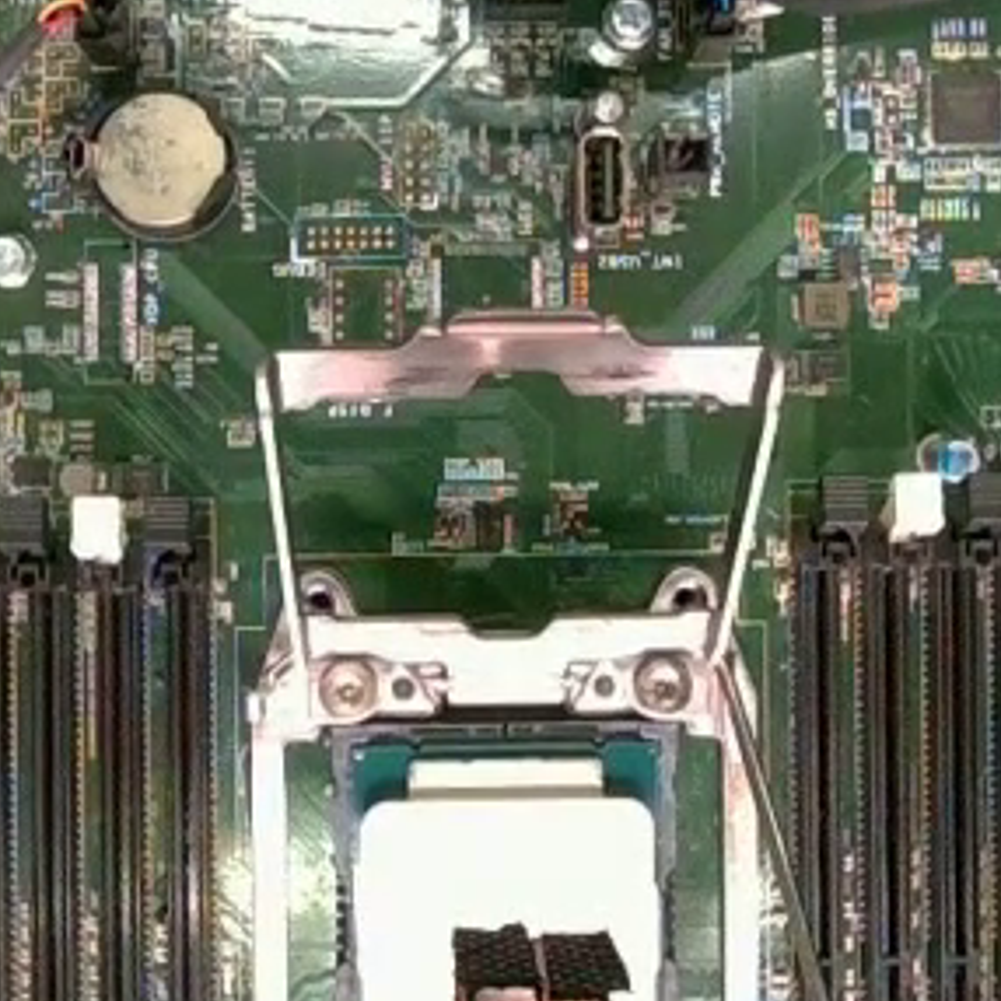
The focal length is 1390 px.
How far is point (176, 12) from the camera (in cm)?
21.1
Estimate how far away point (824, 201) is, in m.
0.211
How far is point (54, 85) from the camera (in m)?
0.211
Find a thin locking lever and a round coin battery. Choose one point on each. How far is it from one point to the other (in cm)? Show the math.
Thin locking lever: at (785, 904), depth: about 20.5 cm
Round coin battery: at (159, 155), depth: about 20.5 cm
Offset across the image: about 14.5 cm
Depth offset = 20.5 - 20.5 = 0.0 cm
Distance = sqrt(offset across the image^2 + depth offset^2) = sqrt(14.5^2 + 0.0^2) = 14.5 cm
